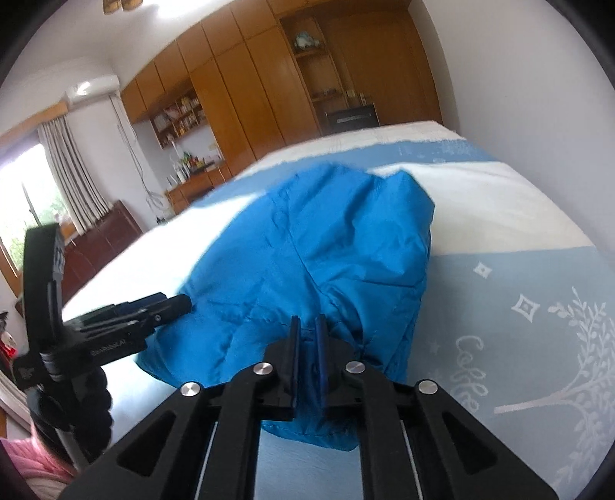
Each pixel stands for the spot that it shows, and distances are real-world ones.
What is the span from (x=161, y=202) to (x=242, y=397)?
3.390m

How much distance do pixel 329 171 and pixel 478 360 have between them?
21.9 cm

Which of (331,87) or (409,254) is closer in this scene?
(409,254)

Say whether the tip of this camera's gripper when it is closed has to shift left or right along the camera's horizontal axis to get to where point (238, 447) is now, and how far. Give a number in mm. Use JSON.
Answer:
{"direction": "left", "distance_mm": 18}

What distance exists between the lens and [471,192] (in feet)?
1.051

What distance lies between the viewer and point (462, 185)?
0.349 metres

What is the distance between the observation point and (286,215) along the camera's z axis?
21.4cm

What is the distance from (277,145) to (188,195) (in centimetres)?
139.5

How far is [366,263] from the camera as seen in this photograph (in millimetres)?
153

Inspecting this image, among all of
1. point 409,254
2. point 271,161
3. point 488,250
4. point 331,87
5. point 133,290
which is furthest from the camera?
point 331,87

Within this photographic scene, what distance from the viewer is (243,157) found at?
2352 mm

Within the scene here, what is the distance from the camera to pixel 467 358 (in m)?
0.143

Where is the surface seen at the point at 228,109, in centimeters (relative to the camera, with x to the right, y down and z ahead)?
(-81.7, -158.2, 200.3)

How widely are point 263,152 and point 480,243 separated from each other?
8.006 feet

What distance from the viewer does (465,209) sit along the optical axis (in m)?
0.289

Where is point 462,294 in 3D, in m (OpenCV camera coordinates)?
(0.151, 0.032, 0.191)

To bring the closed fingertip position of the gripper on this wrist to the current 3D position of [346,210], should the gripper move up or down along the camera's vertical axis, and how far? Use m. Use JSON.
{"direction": "up", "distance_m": 0.075}

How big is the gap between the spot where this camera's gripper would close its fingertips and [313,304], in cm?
1.5

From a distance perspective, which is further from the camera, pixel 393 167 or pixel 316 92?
pixel 316 92

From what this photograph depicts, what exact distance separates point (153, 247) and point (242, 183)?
411 millimetres

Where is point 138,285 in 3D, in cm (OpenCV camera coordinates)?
(-40.6, 6.1, 46.5)

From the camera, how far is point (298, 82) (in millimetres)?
1766

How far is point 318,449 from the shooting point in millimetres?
131

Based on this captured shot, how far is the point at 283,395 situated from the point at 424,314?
0.548ft

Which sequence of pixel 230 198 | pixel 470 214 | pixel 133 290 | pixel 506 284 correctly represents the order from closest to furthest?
pixel 506 284 < pixel 470 214 < pixel 133 290 < pixel 230 198

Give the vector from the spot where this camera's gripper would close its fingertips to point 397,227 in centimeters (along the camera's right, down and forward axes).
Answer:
(6.3, -6.0, 2.8)

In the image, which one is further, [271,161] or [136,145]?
[136,145]
